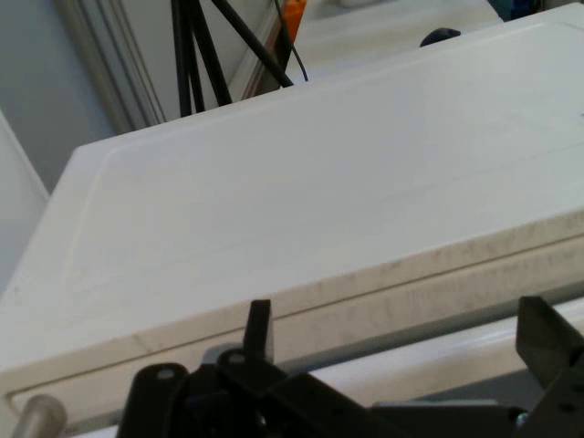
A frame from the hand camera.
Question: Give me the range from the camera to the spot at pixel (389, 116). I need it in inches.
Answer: About 17.2 inches.

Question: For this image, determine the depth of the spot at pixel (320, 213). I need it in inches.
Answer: 13.4 inches or so.

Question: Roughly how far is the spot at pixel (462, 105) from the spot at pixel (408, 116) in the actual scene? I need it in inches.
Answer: Around 1.6 inches.

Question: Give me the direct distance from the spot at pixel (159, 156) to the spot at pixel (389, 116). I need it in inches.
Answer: About 8.1 inches apart.

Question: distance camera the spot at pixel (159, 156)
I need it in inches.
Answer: Roughly 19.4 inches.

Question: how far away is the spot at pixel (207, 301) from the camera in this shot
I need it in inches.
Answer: That's 11.7 inches.

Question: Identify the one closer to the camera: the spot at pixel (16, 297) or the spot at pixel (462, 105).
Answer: It looks like the spot at pixel (16, 297) is nearer.

